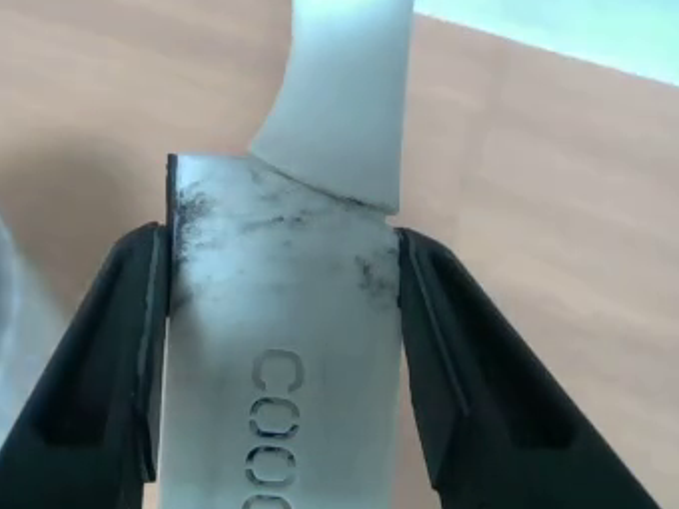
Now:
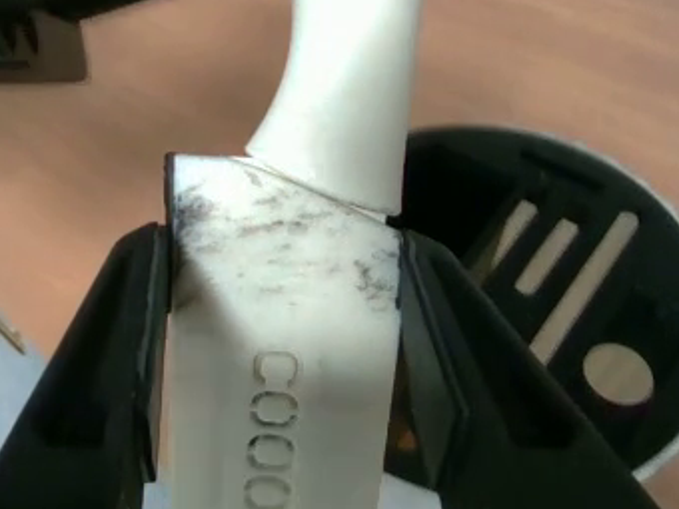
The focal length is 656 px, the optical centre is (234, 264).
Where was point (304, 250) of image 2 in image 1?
moved
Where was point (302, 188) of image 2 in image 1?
moved
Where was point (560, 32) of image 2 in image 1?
[113, 18]
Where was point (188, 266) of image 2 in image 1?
moved
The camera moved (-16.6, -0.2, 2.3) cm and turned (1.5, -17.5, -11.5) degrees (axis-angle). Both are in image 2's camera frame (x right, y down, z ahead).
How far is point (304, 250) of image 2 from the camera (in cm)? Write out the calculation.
Same point in image 1: it moved, so can't triangulate
Depth by eye ≈ 13.5 cm
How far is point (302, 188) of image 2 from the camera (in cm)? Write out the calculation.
Same point in image 1: it moved, so can't triangulate
Depth by eye ≈ 13.7 cm
